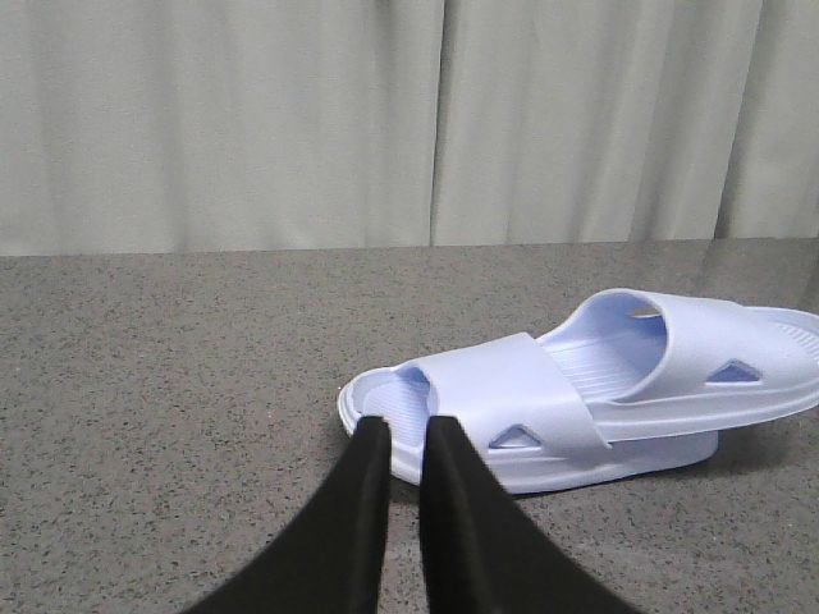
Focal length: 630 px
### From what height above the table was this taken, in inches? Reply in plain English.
The lens's height over the table is 9.4 inches.

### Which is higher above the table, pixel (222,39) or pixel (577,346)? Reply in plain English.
The one that's higher is pixel (222,39).

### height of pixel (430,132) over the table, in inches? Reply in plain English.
Relative to the table, the height of pixel (430,132) is 4.7 inches.

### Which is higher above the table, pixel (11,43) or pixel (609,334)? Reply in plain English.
The one that's higher is pixel (11,43).

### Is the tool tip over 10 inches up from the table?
no

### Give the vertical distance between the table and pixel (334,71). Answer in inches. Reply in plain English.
Measured up from the table, pixel (334,71) is at 6.7 inches.

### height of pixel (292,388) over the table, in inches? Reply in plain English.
Relative to the table, the height of pixel (292,388) is 0.0 inches.

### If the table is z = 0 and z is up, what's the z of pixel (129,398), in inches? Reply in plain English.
Relative to the table, the height of pixel (129,398) is 0.0 inches.

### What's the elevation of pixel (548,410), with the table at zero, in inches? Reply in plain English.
Measured up from the table, pixel (548,410) is at 2.1 inches.

